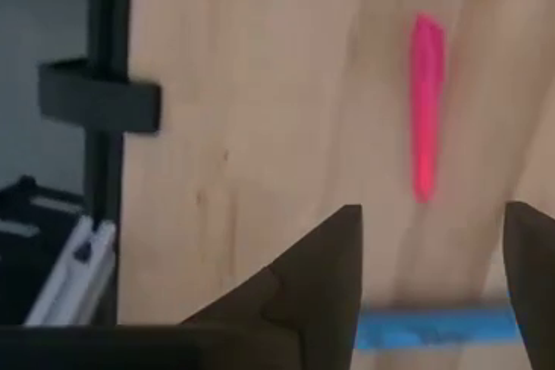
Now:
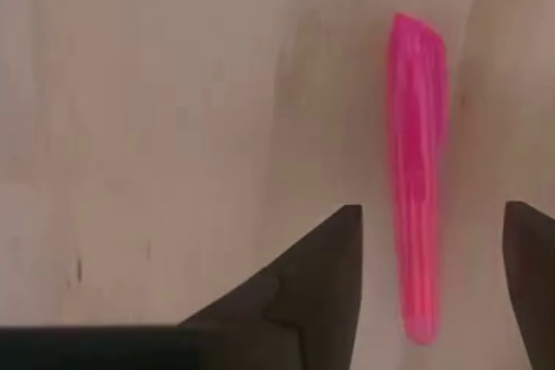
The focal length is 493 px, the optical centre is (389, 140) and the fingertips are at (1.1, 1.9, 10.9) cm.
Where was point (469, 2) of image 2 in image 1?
[459, 6]
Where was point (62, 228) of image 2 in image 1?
[218, 130]
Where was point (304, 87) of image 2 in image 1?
[363, 50]
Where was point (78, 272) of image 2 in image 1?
[225, 157]
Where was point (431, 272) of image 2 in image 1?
[432, 159]
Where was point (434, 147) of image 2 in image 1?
[436, 90]
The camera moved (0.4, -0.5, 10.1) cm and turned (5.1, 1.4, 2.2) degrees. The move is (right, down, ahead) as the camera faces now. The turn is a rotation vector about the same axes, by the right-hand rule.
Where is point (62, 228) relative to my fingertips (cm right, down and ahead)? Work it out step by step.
Match in image 1: (218, 130)
Lens distortion: small
Corrected for the turn = (218, 130) rotated by (-5.1, -1.4, -2.2) degrees = (204, 181)
Parallax in x = 204 − 62 = 142 px
Pixels from centre = 204 − 389 = -185 px
Depth = (focal length × move right − pixels from centre × move ahead) ÷ parallax = (493 × 0.4 − (-185) × 10.1) ÷ 142 = (197.2 − (-1868.5)) ÷ 142 = 2065.7 ÷ 142 = 14.5 cm
Right of the camera = (x − centre x) × depth ÷ focal length = (62 − 389) × 14.5 ÷ 493 = -9.6 cm
Down from the camera = (y − centre y) × depth ÷ focal length = (228 − 140) × 14.5 ÷ 493 = 2.6 cm
From the fingertips = (right, down, depth) − fingertips = (-9.6, 2.6, 14.5) − (1.1, 1.9, 10.9) = (-10.7, 0.7, 3.6) cm
Between the fingers? no
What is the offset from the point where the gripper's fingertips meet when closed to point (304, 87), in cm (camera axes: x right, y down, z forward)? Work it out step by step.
Match in image 1: (363, 50)
Lens distortion: small
Corrected for the turn = (363, 50) rotated by (-5.1, -1.4, -2.2) degrees = (349, 96)
Parallax in x = 349 − 304 = 45 px
Pixels from centre = 349 − 389 = -40 px
Depth = (focal length × move right − pixels from centre × move ahead) ÷ parallax = (493 × 0.4 − (-40) × 10.1) ÷ 45 = (197.2 − (-404)) ÷ 45 = 601.2 ÷ 45 = 13.4 cm
Right of the camera = (x − centre x) × depth ÷ focal length = (304 − 389) × 13.4 ÷ 493 = -2.3 cm
Down from the camera = (y − centre y) × depth ÷ focal length = (87 − 140) × 13.4 ÷ 493 = -1.4 cm
From the fingertips = (right, down, depth) − fingertips = (-2.3, -1.4, 13.4) − (1.1, 1.9, 10.9) = (-3.4, -3.3, 2.5) cm
Between the fingers? no
